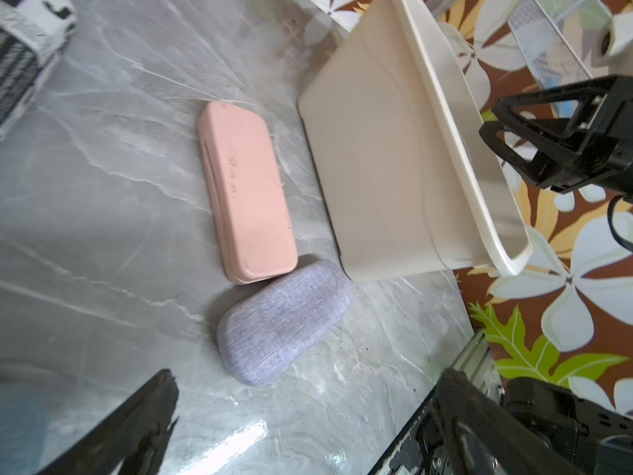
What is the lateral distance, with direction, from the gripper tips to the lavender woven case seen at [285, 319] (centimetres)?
left: 1.8
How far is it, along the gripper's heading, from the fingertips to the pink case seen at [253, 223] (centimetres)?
15.2
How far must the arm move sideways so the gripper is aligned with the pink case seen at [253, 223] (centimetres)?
left: 4.6
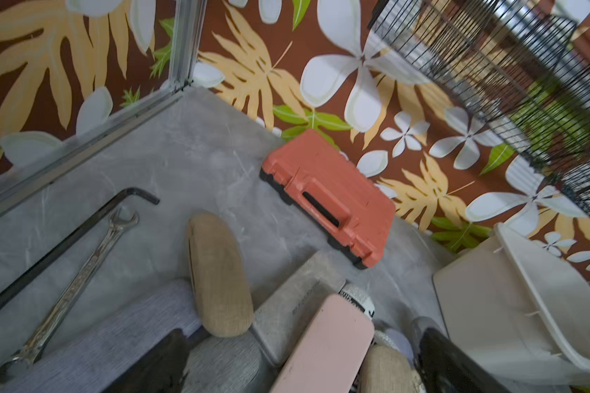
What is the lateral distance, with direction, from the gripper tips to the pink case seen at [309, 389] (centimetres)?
right: 0.8
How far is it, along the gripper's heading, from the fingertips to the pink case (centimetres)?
7.8
